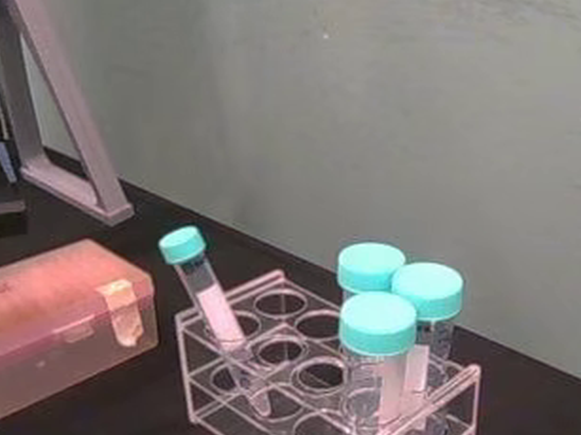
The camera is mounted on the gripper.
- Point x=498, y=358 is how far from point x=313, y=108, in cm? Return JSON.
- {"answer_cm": 66.9}
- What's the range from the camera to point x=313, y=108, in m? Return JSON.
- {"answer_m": 1.099}
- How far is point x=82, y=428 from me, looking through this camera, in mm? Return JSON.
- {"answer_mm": 452}
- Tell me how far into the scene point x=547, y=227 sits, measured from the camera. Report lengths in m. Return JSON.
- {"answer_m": 0.867}
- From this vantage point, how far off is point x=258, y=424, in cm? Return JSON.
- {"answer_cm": 43.9}
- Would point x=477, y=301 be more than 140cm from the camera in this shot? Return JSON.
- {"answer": false}
